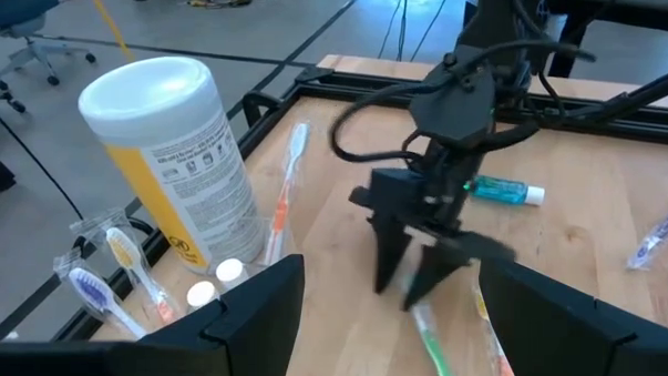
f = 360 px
Q1. To find the white canister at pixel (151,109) in a copy of this photo rotated 180 degrees, should you look on the right or left?
A. left
B. right
A1. B. right

Q2. When handing tools across in bottom-to-top image order, which of the white canister or the white cap at pixel (201,288) passes over last?
A. the white canister
B. the white cap
A2. A. the white canister

